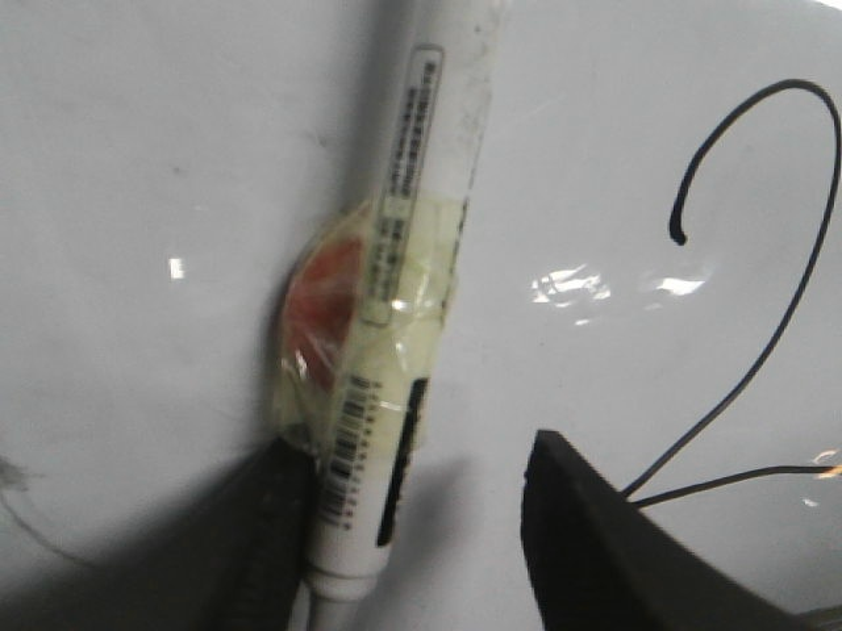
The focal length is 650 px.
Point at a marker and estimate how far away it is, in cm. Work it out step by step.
Position in the image: (413, 220)
Endpoints: (355, 304), (443, 322)
Size in the image = √((443 - 355)² + (322 - 304)²) = 90 px
True size ≈ 1.4 cm
Depth = focal length · true size / size in the image = 650 · 1.4 / 90 = 10.1 cm
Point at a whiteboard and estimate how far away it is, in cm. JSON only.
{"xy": [176, 132], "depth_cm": 10.6}
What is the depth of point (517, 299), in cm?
13.4
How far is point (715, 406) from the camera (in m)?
0.160
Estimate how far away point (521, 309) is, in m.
0.135
